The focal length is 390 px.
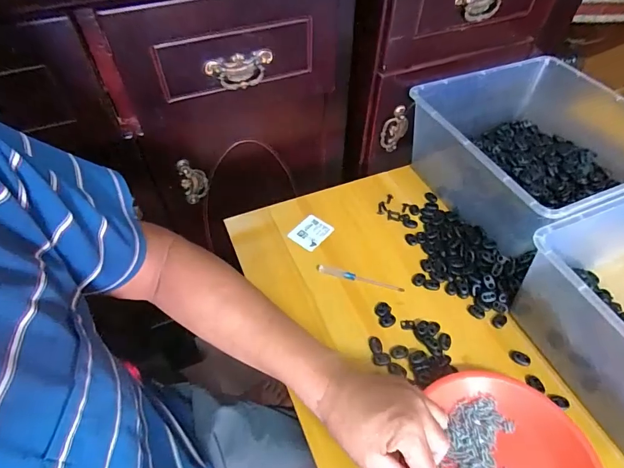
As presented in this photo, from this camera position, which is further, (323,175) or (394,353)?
(323,175)

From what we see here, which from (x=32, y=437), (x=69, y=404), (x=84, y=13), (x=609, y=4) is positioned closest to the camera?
(x=32, y=437)

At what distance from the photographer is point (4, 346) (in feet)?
0.664

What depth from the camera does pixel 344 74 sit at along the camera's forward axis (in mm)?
569

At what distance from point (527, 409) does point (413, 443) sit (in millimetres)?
176

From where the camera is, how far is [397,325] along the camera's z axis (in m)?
0.503

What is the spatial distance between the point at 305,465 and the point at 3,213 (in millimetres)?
424

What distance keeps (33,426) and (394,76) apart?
57.9cm

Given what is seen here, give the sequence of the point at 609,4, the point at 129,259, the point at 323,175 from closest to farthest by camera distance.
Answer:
the point at 129,259 → the point at 323,175 → the point at 609,4

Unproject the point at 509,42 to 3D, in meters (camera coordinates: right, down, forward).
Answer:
(0.320, -0.310, 0.626)

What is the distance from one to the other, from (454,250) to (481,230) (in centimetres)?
4.9

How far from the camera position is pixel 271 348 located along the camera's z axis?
376 mm

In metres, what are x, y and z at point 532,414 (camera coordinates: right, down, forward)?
(0.239, 0.195, 0.419)

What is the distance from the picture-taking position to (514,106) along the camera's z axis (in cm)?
70.3

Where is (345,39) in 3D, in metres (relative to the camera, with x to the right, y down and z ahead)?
(0.046, -0.265, 0.526)

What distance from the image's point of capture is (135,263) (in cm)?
34.6

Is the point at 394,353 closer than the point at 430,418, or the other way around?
the point at 430,418

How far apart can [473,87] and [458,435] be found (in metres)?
0.526

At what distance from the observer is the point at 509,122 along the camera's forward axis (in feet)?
2.404

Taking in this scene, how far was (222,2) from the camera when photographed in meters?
0.444

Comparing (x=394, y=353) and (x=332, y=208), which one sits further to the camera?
(x=332, y=208)

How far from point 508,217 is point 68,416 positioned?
53.5 centimetres

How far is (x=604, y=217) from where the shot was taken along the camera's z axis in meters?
0.449
